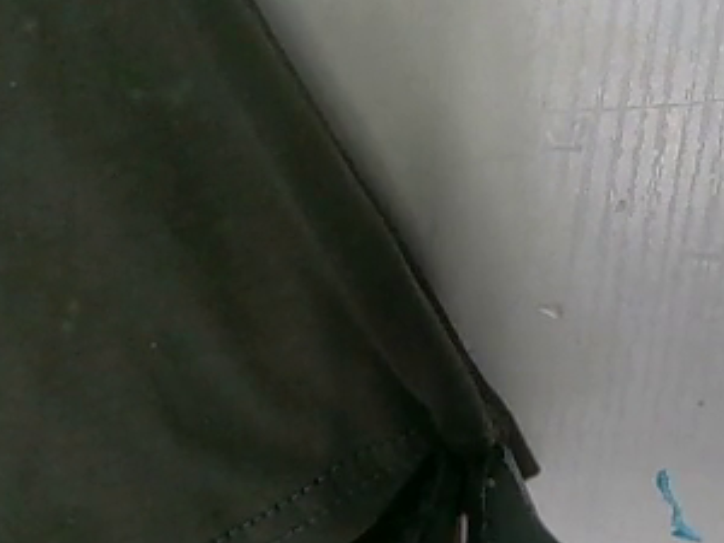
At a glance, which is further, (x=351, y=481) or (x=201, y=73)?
(x=351, y=481)

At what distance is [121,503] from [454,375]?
0.173 feet

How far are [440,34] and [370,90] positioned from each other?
1.2cm

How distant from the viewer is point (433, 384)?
0.447 feet

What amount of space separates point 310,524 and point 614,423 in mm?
49

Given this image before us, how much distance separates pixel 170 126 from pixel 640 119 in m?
0.061

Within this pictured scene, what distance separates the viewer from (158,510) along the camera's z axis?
0.145 meters

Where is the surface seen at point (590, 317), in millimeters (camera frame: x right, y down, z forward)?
(34, 7, 136)

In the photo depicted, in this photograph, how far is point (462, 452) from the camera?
0.137m

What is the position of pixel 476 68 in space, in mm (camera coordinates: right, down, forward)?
(15, -27, 124)

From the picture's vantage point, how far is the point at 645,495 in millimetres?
148

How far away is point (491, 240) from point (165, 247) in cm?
4.4

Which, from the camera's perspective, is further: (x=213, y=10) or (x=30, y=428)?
(x=30, y=428)

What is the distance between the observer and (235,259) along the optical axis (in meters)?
0.128

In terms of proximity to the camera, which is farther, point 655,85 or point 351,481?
point 351,481

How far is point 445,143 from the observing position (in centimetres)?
12.8

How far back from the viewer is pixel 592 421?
0.143m

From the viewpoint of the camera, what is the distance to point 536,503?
0.494 feet

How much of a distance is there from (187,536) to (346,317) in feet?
0.144

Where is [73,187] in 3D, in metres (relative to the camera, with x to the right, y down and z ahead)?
(-0.036, -0.011, 0.127)

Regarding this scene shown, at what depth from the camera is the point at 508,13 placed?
121 millimetres
